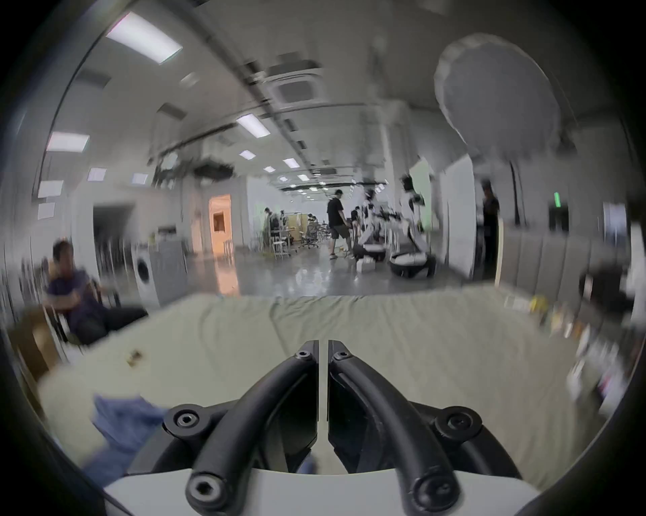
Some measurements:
* **the spot at (310, 191) observed depth:** 6.32 m.
* **the spot at (424, 335)–the spot at (296, 195) distance:** 6.49 m.
* **the spot at (212, 173) compared to the spot at (410, 324), nearer:** The spot at (410, 324).
* **camera proximity the spot at (167, 282) vs the spot at (296, 195):** The spot at (167, 282).
